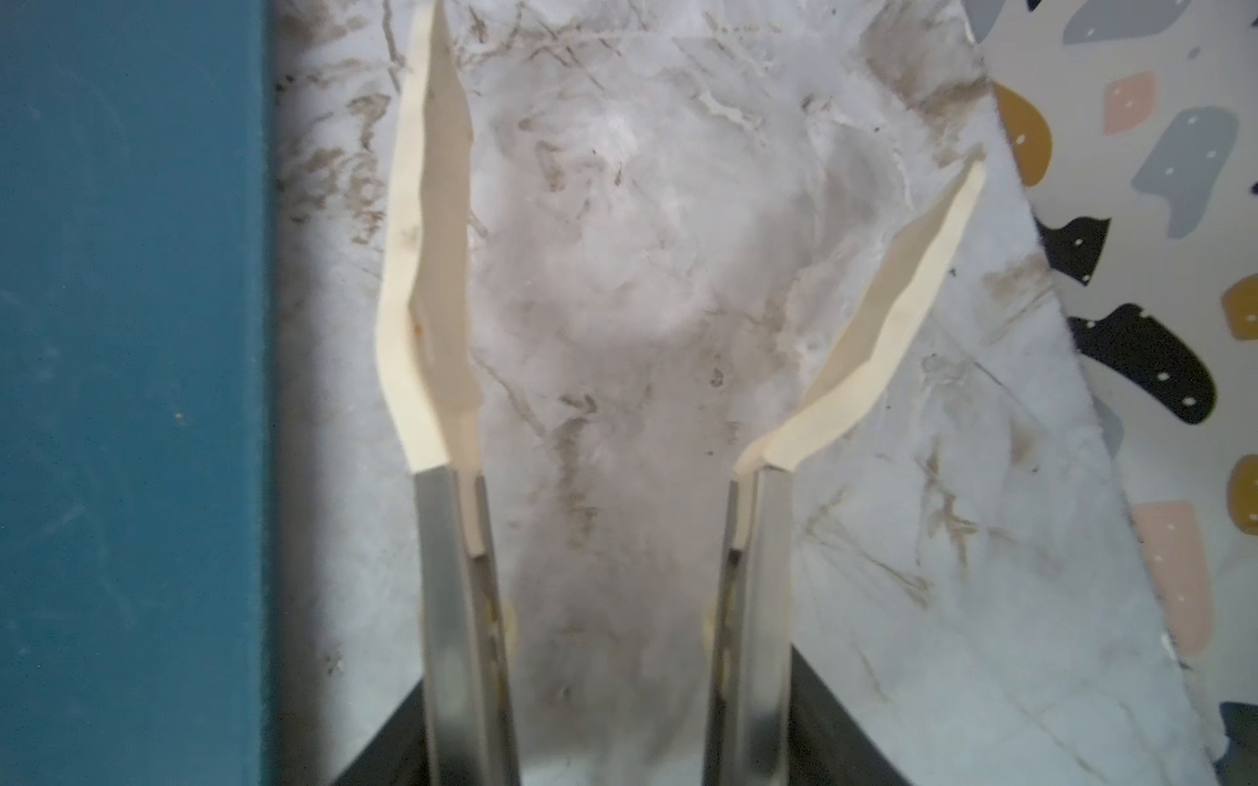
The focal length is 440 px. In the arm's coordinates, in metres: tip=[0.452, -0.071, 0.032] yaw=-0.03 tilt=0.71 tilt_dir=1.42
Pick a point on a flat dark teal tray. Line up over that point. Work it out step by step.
Flat dark teal tray: at (130, 341)
Going straight down, the gripper lands at: (607, 623)
Offset right in the picture ≈ -0.113 m
Offset up in the picture ≈ 0.062 m
Picture right, in the arm's axes = (cos(yaw), sin(yaw)) = (cos(-0.03), sin(-0.03)) = (1.000, -0.030)
Picture up, in the arm's axes = (-sin(yaw), cos(yaw)) = (0.030, 1.000)
Move = offset right × picture right + offset up × picture up = -0.113 × (1.000, -0.030) + 0.062 × (0.030, 1.000) = (-0.111, 0.065) m
Target = tip + move = (0.452, -0.071) + (-0.111, 0.065) = (0.341, -0.006) m
Distance to move = √((-0.111)² + 0.065²) = 0.129 m
Lined up before the move (within 0.02 m)? 0.129 ≥ 0.02, so no
